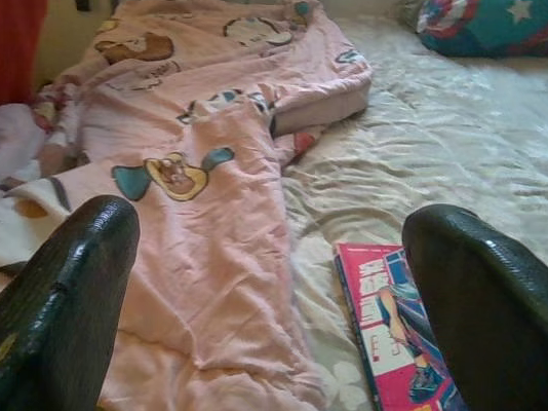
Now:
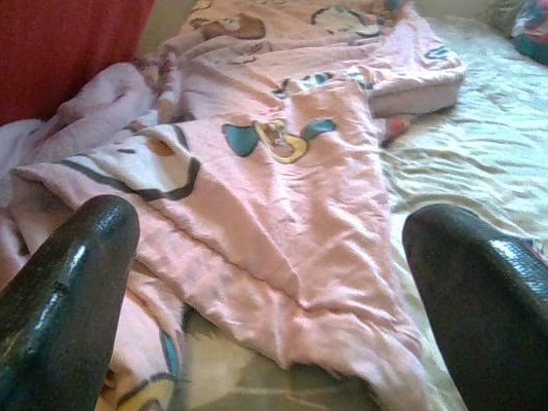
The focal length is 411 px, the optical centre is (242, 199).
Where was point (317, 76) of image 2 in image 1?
[225, 94]
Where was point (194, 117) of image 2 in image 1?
[87, 159]
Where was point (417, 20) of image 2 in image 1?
[326, 24]
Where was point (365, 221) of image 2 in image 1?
[261, 260]
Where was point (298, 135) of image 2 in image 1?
[198, 166]
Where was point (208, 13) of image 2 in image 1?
[114, 35]
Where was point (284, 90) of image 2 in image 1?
[191, 114]
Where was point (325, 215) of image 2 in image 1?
[221, 257]
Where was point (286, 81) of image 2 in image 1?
[193, 104]
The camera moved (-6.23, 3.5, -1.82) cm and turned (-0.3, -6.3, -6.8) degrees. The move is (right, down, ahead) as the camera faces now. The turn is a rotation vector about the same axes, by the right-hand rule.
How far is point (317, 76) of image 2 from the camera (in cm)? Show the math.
In image 1: (225, 94)
Lens distortion: small
With the camera's turn undone = (225, 94) rotated by (0.3, 6.3, 6.8) degrees = (283, 93)
Shift in x = 283 - 317 = -34 px
Pixels from centre = 283 - 242 = 41 px
Depth = (focal length * move right - pixels from centre * move ahead) / shift = (411 * (-6.23) - 41 * (-1.82)) / (-34) = (-2560.53 - (-74.62)) / (-34) = -2485.91 / (-34) = 73.1 cm
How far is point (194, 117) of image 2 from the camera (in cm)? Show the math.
In image 1: (87, 159)
Lens distortion: small
With the camera's turn undone = (87, 159) rotated by (0.3, 6.3, 6.8) degrees = (142, 143)
Shift in x = 142 - 194 = -52 px
Pixels from centre = 142 - 242 = -100 px
Depth = (focal length * move right - pixels from centre * move ahead) / shift = (411 * (-6.23) - (-100) * (-1.82)) / (-52) = (-2560.53 - 182) / (-52) = -2742.53 / (-52) = 52.7 cm
